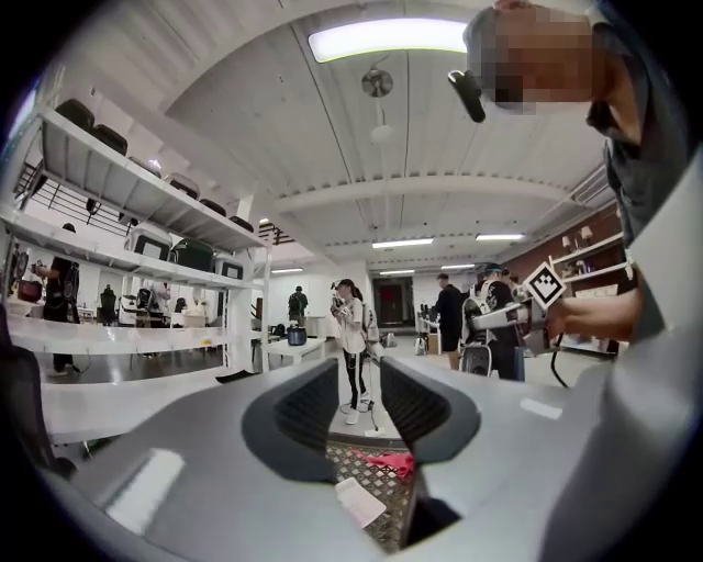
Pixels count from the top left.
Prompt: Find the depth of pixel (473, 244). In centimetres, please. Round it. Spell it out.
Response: four hundred three centimetres

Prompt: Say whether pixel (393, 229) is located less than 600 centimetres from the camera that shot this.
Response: yes

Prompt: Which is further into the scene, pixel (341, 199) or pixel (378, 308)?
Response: pixel (378, 308)

